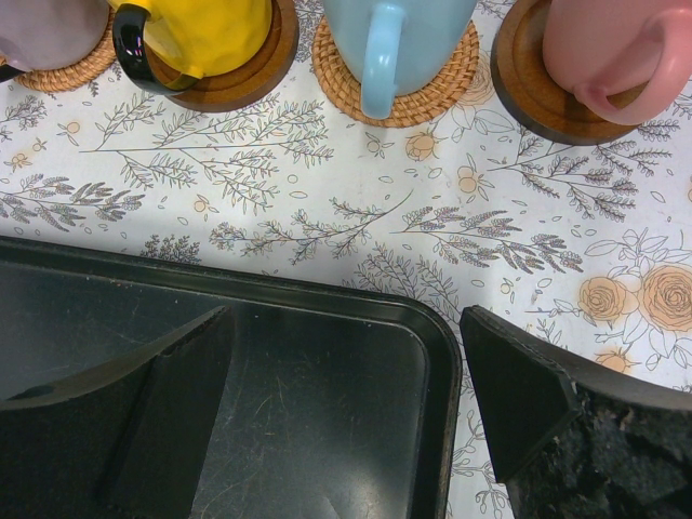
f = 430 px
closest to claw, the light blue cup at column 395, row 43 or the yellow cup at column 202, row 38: The light blue cup
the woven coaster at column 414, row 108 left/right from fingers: 4.1 cm to the right
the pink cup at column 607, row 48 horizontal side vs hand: Right
